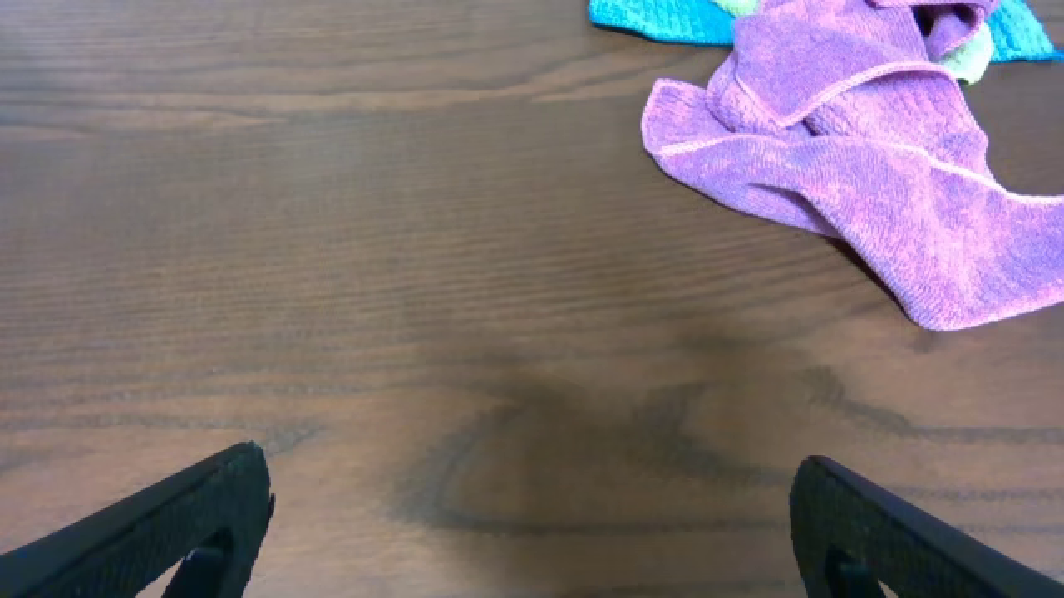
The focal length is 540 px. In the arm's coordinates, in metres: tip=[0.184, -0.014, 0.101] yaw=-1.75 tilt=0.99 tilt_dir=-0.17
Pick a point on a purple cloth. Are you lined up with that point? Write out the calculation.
Purple cloth: pixel (828, 138)
Going straight down, the gripper lands at: (531, 566)
Error right in the picture ≈ 0.134 m
Error up in the picture ≈ 0.171 m
Picture right, in the arm's axes = (cos(yaw), sin(yaw)) = (cos(-1.75), sin(-1.75)) = (-0.178, -0.984)
Picture up, in the arm's axes = (-sin(yaw), cos(yaw)) = (0.984, -0.178)
Move = error right × picture right + error up × picture up = 0.134 × (-0.178, -0.984) + 0.171 × (0.984, -0.178) = (0.144, -0.162) m
Goal = tip + move = (0.184, -0.014) + (0.144, -0.162) = (0.328, -0.176) m
Length of the move = √(0.144² + (-0.162)²) = 0.217 m
Lined up (within 0.02 m)? 0.217 ≥ 0.02, so no
